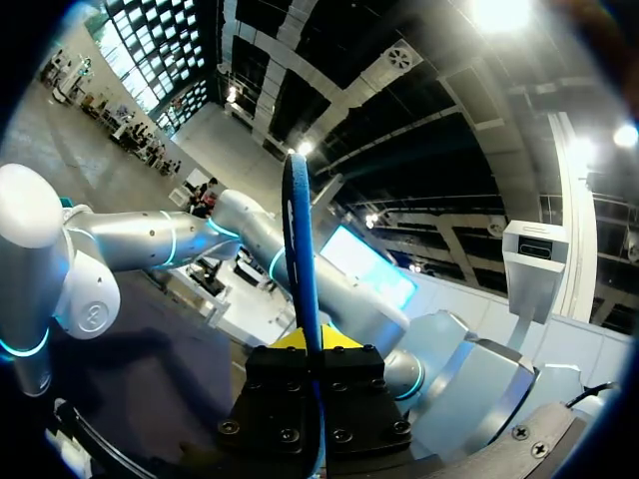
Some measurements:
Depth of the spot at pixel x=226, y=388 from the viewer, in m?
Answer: Approximately 0.56 metres
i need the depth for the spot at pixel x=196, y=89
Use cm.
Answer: Approximately 571 centimetres
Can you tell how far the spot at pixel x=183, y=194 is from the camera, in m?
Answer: Approximately 5.82 metres
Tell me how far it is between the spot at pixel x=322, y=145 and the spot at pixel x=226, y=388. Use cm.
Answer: Approximately 716 centimetres
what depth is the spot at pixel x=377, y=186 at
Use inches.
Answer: Approximately 258 inches
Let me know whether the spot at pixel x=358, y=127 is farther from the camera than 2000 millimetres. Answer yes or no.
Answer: Yes
